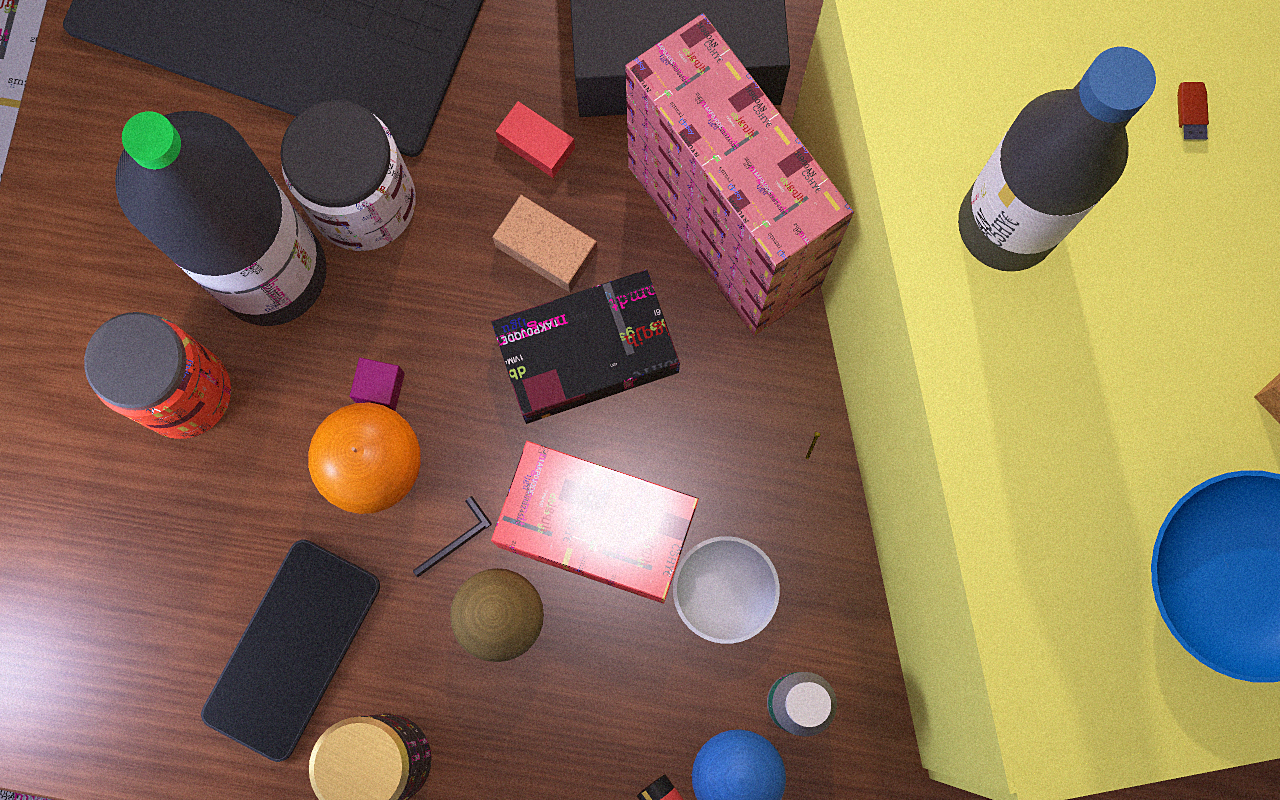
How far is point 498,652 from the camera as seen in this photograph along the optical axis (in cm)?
114.7

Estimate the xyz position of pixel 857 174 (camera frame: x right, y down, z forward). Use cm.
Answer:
(13.6, -14.1, 101.3)

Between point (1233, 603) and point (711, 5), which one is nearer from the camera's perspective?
point (1233, 603)

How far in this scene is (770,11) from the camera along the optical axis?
1.197 meters

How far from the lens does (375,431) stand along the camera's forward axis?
1157mm

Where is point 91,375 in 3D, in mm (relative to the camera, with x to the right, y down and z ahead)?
(-373, -17, 1105)

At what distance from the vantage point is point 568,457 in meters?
1.162

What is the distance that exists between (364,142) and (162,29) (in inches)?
9.80

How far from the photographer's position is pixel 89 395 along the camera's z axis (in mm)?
1234

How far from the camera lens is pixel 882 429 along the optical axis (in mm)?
1092

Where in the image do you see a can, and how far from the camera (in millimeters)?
(370,759), 1067 millimeters

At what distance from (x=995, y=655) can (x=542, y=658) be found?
397 mm

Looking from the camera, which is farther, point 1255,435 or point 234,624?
point 234,624

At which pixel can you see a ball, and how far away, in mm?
[496,615], 1138 mm

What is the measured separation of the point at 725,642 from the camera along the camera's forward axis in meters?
1.177

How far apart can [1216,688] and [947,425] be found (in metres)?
0.209

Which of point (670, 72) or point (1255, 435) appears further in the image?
point (670, 72)

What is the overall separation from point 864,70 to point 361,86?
457 mm

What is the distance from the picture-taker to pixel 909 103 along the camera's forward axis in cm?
97.0
